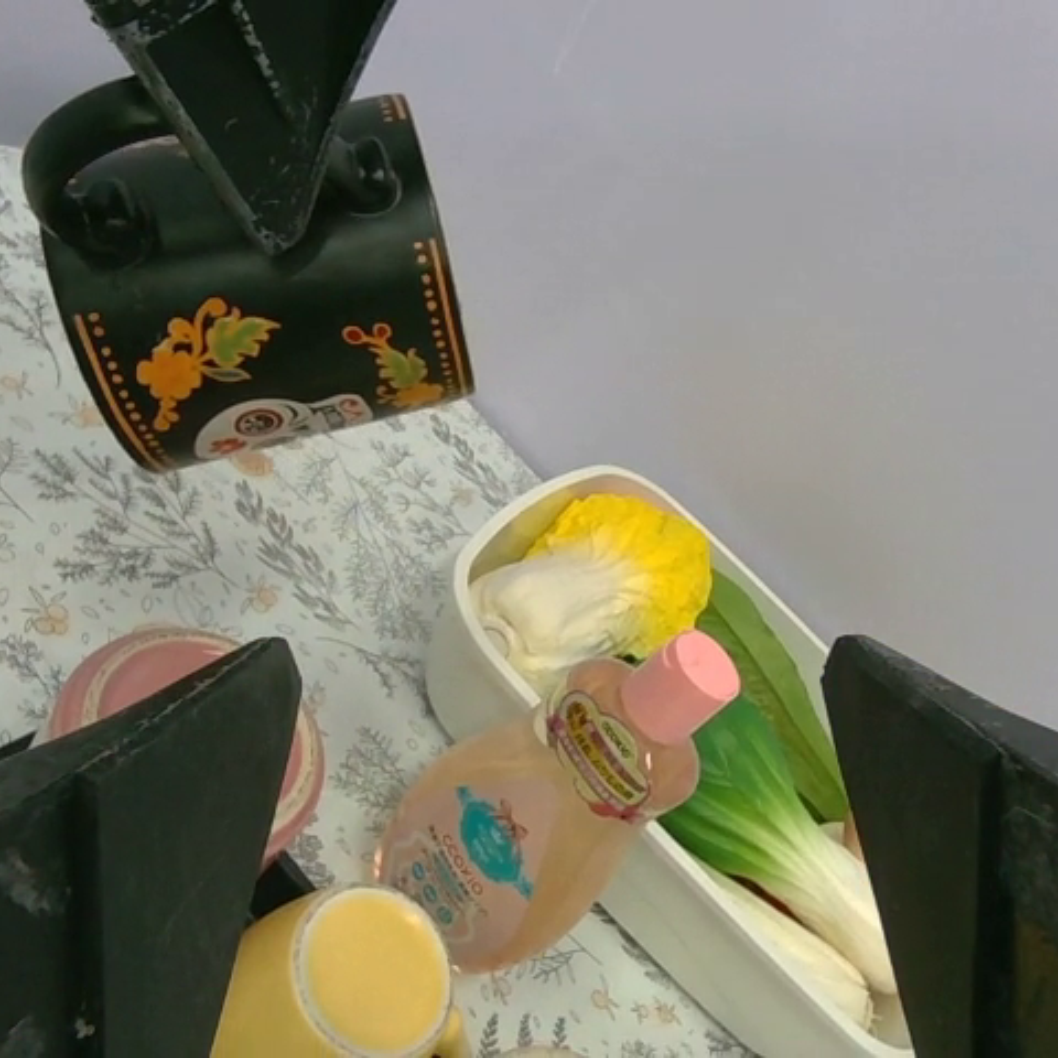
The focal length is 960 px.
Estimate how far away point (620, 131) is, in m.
0.65
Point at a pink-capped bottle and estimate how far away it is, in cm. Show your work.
Pixel: (525, 810)
Opposite edges: (504, 723), (629, 847)
Span in the image = sqrt((629 - 504)^2 + (847 - 723)^2) = 176 px
Physical span ≈ 6.7 cm
Depth = focal length * physical span / span in the image = 960 * 6.7 / 176 = 36.5 cm
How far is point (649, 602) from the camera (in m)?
0.56
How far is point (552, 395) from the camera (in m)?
0.74
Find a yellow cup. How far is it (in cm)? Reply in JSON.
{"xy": [338, 992], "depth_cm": 28.3}
